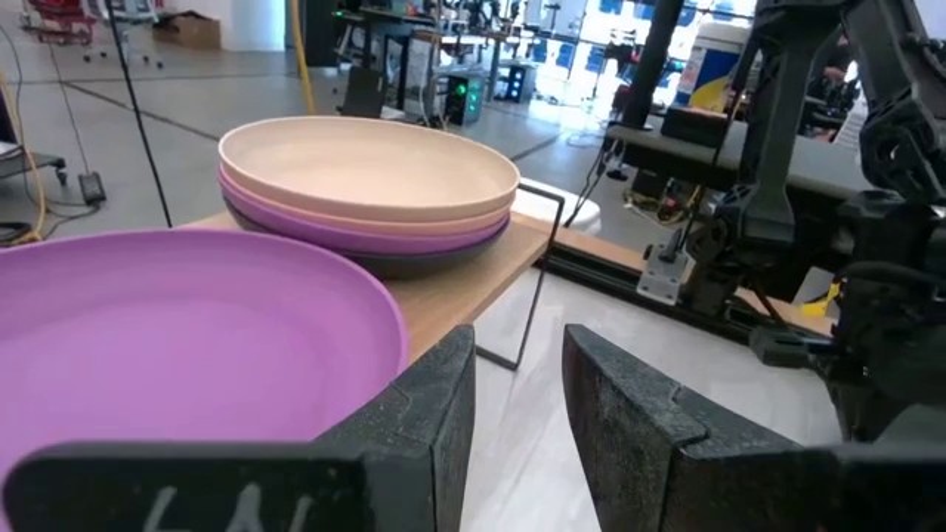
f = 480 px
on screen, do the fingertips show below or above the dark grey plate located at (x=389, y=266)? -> Below.
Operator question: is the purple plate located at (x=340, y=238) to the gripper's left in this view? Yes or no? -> Yes.
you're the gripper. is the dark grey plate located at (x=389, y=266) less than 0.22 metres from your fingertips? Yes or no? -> Yes.
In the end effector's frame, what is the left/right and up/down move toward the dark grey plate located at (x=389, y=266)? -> Left by 60 millimetres and down by 35 millimetres.
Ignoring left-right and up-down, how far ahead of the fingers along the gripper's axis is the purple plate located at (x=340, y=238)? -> Approximately 140 millimetres.
